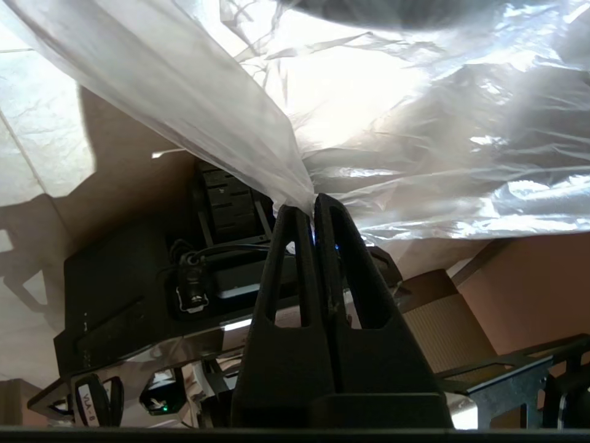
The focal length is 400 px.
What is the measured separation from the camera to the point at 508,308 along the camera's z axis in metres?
1.280

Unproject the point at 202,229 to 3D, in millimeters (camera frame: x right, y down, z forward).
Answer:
(-117, 9, 481)

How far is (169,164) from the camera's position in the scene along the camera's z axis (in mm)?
546

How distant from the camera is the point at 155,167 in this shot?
537mm

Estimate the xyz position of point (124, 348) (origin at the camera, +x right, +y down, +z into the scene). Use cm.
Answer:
(-17.6, 12.9, 39.2)

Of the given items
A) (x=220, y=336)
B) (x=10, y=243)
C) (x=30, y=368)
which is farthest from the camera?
(x=30, y=368)

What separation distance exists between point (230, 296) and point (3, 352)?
0.740 m

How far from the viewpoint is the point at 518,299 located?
1.247m

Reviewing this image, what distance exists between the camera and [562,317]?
3.715 feet

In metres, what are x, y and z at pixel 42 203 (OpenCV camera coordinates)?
(-0.346, -0.024, 0.516)

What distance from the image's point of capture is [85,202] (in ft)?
1.788

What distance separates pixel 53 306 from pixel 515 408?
77.1 centimetres

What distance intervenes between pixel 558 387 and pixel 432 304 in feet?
2.958

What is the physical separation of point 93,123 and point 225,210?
183 millimetres

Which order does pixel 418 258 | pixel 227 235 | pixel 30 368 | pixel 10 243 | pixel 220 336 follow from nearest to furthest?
pixel 220 336, pixel 227 235, pixel 10 243, pixel 30 368, pixel 418 258

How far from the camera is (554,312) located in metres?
1.149

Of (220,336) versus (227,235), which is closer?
(220,336)

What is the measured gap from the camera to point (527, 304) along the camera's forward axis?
122.4 cm

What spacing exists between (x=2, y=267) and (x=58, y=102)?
0.339m

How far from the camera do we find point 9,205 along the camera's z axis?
50.0cm

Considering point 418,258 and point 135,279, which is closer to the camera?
point 135,279

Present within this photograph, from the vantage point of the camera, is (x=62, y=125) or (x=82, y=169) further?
(x=82, y=169)

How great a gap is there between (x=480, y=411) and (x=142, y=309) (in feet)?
1.195
